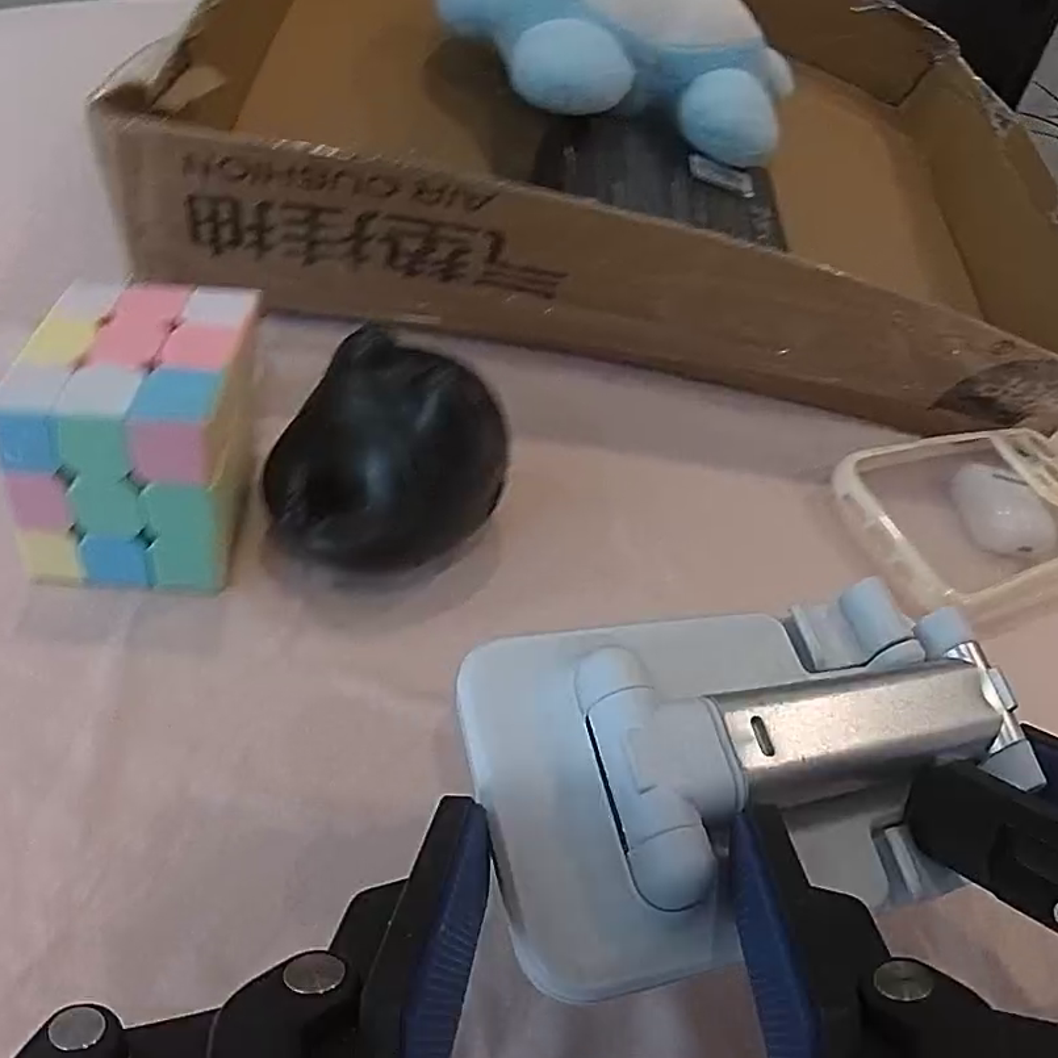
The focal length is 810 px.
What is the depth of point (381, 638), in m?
0.195
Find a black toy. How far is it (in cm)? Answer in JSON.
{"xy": [389, 475], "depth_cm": 17.3}
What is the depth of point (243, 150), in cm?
17.9
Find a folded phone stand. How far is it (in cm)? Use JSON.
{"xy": [705, 790], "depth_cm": 12.8}
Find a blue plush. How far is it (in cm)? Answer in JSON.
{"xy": [613, 34], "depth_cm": 25.7}
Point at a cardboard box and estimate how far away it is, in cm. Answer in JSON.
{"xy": [599, 291], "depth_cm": 24.2}
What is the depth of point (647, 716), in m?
0.136
